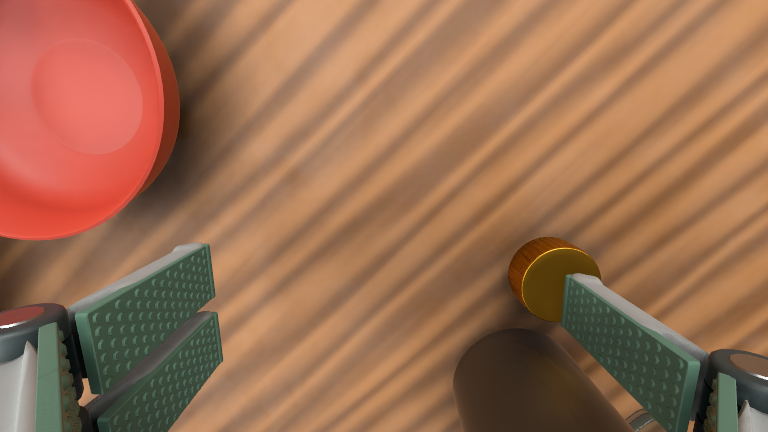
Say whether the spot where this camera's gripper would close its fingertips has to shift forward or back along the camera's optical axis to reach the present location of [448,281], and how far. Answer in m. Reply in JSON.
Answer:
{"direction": "forward", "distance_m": 0.055}

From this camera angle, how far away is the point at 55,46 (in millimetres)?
191

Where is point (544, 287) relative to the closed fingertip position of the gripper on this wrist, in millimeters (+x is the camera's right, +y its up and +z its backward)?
(88, 0, -32)

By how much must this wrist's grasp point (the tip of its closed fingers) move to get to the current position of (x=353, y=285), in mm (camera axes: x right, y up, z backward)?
(-22, -3, -56)

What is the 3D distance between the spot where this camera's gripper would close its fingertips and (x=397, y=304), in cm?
6.1

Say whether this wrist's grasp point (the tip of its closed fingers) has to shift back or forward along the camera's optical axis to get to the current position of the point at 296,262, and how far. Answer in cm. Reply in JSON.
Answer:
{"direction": "forward", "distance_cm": 5.3}

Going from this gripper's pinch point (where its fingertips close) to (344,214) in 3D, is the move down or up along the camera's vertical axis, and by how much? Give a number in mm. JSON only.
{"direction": "up", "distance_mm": 42}

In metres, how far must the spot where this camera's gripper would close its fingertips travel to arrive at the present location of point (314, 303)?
0.076

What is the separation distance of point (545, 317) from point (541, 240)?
0.045 meters

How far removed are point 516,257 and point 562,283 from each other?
0.094 ft

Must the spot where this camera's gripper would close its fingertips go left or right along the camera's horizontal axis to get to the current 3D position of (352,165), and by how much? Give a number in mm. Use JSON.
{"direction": "left", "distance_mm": 21}

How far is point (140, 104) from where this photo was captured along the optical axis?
0.197 meters

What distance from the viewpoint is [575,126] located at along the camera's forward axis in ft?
0.675

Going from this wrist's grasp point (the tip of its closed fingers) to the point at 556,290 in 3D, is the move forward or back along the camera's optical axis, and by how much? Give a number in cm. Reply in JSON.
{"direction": "forward", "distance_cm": 3.3}

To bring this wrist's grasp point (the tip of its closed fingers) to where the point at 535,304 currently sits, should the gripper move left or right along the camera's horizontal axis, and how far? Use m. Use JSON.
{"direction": "right", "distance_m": 0.084}

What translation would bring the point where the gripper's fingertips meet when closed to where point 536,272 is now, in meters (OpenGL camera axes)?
(0.083, 0.009, -0.030)

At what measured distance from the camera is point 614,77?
0.657ft

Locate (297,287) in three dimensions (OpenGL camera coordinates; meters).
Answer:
(-0.055, -0.045, -0.227)

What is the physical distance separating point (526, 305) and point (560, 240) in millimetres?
44

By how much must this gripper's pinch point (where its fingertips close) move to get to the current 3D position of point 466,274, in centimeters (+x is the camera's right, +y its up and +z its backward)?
(4.9, 0.4, -5.4)
